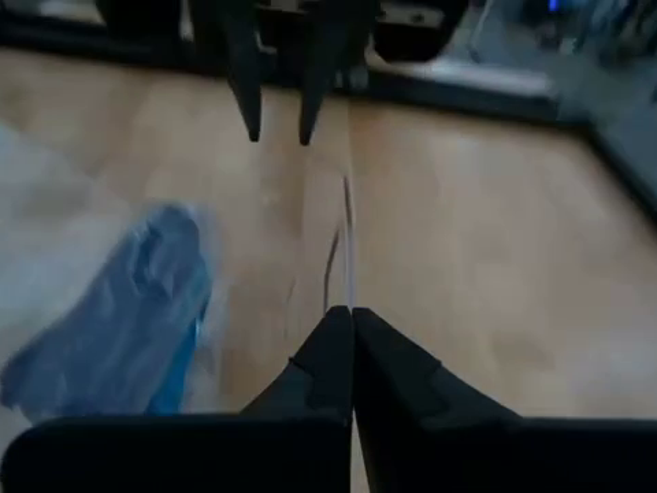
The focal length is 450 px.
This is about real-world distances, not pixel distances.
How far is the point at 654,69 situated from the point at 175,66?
15.250 feet

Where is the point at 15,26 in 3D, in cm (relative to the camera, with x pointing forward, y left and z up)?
(49.7, 36.6, 25.7)

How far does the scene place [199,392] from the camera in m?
0.237

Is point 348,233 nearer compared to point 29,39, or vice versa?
point 348,233

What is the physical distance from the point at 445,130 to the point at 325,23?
347 mm

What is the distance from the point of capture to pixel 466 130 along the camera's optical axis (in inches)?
20.86

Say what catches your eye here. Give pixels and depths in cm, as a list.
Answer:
- bandage (119, 329): 17.6 cm

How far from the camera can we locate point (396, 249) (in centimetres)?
35.5

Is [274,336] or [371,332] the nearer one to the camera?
[371,332]

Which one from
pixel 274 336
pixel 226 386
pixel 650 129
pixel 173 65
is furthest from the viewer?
pixel 650 129

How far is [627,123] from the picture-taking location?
2.974 metres

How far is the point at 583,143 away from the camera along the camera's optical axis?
0.560 meters

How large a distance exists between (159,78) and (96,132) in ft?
0.426

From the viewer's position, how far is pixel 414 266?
13.55 inches

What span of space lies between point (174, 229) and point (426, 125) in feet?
1.278

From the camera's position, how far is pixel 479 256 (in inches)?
14.50

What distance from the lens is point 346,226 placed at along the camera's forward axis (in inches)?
14.36

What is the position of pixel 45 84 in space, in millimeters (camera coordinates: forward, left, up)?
(437, 290, 166)
